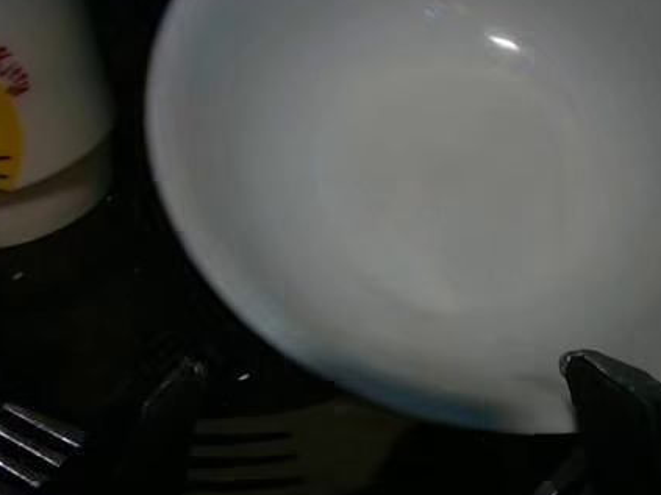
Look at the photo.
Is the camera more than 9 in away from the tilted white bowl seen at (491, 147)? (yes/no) no
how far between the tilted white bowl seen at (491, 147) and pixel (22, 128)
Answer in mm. 132 mm
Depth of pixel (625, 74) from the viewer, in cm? 16.9 cm
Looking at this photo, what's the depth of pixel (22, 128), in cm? 18.3 cm
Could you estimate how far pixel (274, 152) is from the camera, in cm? 16.5 cm
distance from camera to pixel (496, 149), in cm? 17.3 cm
